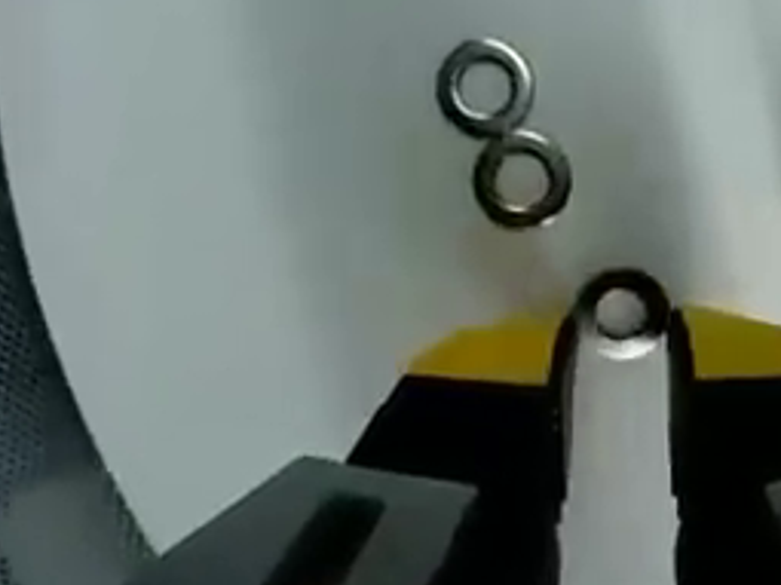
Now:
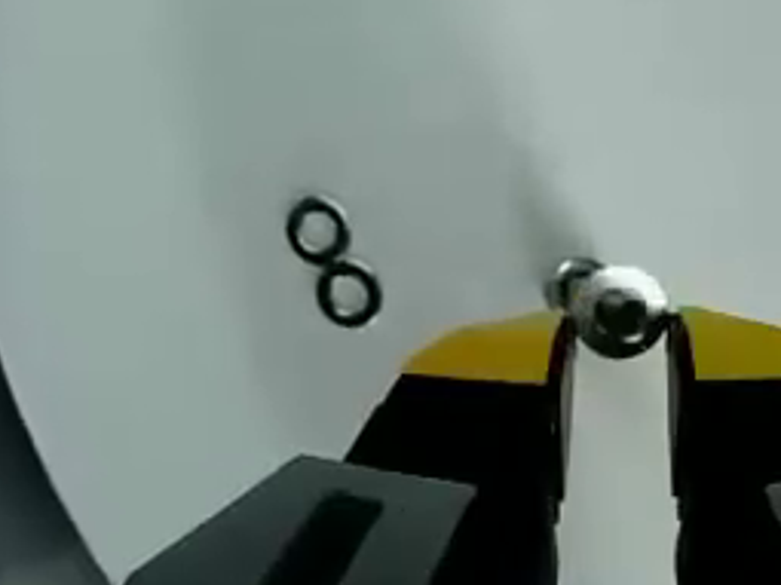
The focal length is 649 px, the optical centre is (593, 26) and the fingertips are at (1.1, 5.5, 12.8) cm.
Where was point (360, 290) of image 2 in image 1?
[539, 175]
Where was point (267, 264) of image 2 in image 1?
[361, 163]
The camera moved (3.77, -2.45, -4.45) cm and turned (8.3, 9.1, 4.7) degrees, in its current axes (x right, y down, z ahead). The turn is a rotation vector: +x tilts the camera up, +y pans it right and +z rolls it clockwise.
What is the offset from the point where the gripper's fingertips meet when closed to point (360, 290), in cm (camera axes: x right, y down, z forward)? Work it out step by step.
Match in image 1: (539, 175)
Lens distortion: too large to triangulate
Depth ~ 16.2 cm
Right of the camera ~ -6.5 cm
Down from the camera ~ 7.4 cm
From the fingertips = (right, down, depth) - fingertips = (-6.5, 7.4, 16.2) - (1.1, 5.5, 12.8) = (-7.6, 1.9, 3.4) cm
Would the fingertips close on that exact spot? no
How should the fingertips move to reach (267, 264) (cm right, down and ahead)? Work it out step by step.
Match in image 1: (361, 163)
Lens distortion: too large to triangulate
Depth ~ 15.9 cm
Right of the camera ~ -9.3 cm
Down from the camera ~ 6.8 cm
From the fingertips = (right, down, depth) - fingertips = (-9.3, 6.8, 15.9) - (1.1, 5.5, 12.8) = (-10.4, 1.3, 3.1) cm
Would the fingertips close on that exact spot? no
